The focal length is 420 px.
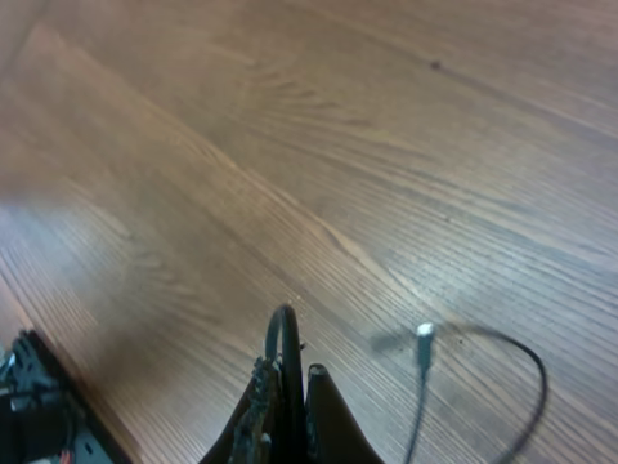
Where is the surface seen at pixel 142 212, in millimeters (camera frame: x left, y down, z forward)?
(226, -27, 562)

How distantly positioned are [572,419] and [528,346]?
65mm

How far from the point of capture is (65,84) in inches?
26.54

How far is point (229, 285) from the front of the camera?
19.41 inches

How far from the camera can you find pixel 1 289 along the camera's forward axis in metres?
0.64

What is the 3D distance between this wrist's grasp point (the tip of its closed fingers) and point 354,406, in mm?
354

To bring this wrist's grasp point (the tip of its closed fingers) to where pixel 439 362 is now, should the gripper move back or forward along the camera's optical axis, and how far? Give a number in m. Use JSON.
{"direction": "forward", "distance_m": 0.302}

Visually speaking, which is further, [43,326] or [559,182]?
[43,326]

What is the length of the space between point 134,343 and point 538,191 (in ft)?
1.61

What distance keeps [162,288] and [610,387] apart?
0.47 metres

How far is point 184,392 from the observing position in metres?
0.49

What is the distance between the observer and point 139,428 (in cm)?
50.1

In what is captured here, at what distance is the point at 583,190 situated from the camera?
0.38 m

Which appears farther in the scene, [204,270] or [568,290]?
[204,270]

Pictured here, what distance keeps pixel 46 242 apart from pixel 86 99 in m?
0.23

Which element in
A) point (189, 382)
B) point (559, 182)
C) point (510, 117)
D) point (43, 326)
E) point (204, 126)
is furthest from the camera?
point (43, 326)

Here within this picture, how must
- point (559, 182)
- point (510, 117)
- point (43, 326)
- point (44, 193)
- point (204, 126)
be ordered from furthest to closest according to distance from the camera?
1. point (44, 193)
2. point (43, 326)
3. point (204, 126)
4. point (510, 117)
5. point (559, 182)

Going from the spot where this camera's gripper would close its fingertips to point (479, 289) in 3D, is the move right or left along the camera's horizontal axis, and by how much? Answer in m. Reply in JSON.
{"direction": "right", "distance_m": 0.163}

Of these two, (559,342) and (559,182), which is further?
(559,182)

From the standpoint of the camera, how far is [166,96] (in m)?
0.59

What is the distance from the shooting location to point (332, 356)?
0.43 meters

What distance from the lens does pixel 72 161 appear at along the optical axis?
2.072ft

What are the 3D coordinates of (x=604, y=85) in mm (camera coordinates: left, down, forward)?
(-277, -137, 392)

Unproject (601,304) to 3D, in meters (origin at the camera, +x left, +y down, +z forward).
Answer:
(-0.252, 0.063, 0.361)

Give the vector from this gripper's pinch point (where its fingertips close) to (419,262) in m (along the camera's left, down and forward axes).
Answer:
(-0.112, -0.004, 0.327)

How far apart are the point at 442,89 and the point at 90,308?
20.58 inches

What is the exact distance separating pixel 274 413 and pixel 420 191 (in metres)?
0.39
